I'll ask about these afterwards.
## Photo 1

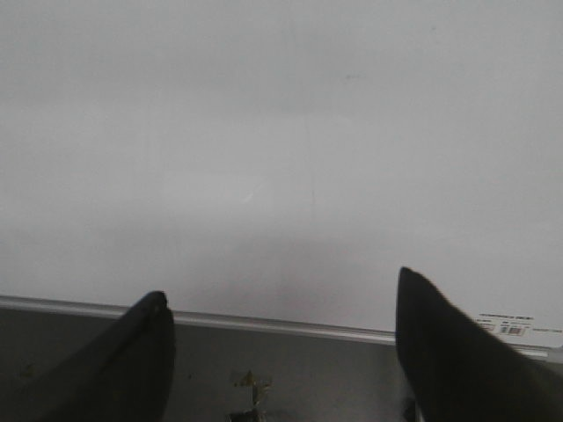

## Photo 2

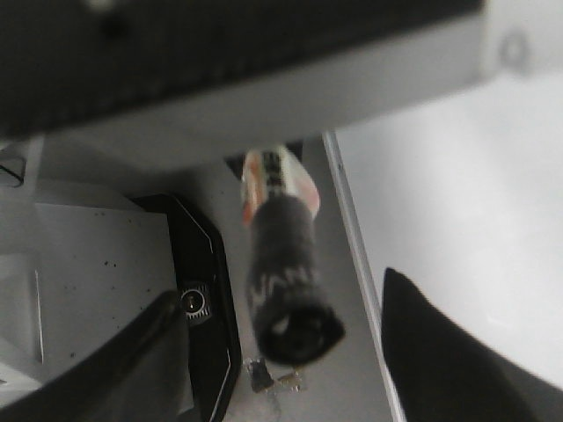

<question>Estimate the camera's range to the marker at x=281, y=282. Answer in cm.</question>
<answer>12.0 centimeters.</answer>
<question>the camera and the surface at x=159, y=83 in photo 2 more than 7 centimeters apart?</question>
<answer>Yes.</answer>
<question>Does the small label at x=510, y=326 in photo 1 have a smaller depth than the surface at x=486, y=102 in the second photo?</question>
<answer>No.</answer>
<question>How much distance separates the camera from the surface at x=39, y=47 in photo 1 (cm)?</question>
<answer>28.1 centimeters.</answer>
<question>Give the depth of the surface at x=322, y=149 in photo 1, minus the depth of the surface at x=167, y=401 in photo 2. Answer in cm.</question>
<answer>20.8 centimeters.</answer>
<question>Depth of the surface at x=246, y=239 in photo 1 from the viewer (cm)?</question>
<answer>36.0 centimeters.</answer>
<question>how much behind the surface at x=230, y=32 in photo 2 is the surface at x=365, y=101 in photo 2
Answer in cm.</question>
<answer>5.0 centimeters.</answer>
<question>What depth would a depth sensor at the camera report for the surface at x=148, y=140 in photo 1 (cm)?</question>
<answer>31.3 centimeters.</answer>
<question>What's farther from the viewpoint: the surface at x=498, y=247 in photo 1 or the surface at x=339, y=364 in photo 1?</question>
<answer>The surface at x=339, y=364 in photo 1.</answer>
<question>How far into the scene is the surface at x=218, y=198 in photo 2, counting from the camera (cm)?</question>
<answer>115.3 centimeters.</answer>
